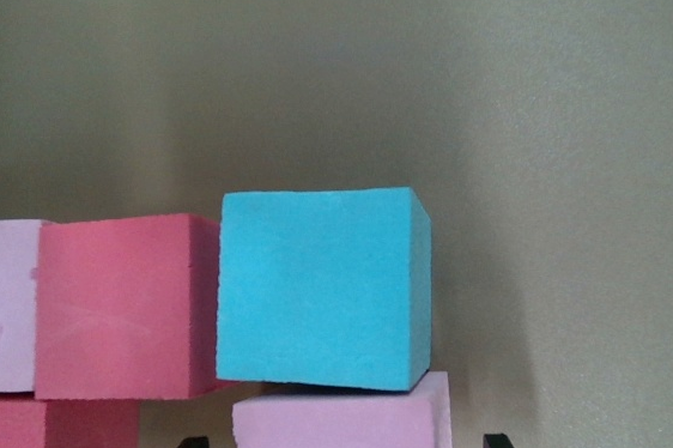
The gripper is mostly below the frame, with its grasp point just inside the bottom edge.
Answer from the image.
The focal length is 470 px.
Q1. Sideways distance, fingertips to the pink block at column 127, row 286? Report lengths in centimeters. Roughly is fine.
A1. 7 centimeters to the left

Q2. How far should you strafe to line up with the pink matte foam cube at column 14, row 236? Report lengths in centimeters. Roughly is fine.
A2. 12 centimeters to the left

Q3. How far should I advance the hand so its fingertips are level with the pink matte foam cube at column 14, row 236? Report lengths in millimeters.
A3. 6 millimeters

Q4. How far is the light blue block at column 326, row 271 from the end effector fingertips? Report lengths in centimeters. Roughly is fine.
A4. 7 centimeters

